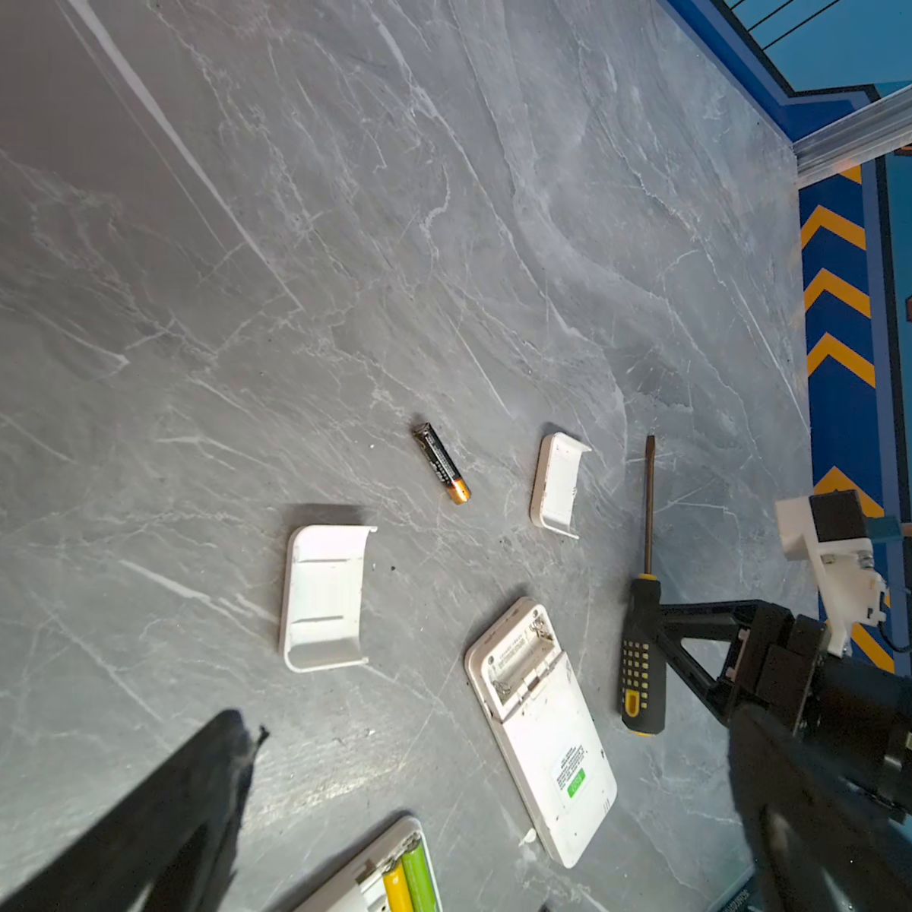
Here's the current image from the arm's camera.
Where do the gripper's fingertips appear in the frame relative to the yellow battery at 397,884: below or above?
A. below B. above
B.
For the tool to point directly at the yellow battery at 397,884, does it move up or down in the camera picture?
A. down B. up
A.
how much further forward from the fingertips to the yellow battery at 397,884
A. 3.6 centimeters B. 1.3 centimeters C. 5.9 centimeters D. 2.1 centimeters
C.
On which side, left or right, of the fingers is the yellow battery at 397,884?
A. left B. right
A.
